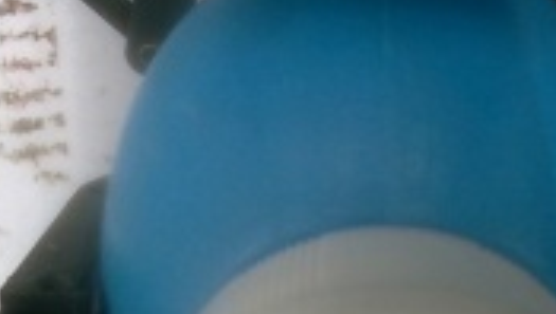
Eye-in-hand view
- distance camera to the spot at pixel (392, 236): 6 cm
- farther one between the spot at pixel (58, 39) and the spot at pixel (325, 125): the spot at pixel (58, 39)
- the spot at pixel (319, 99) range from camera: 7 cm
- depth at the spot at pixel (271, 71): 7 cm
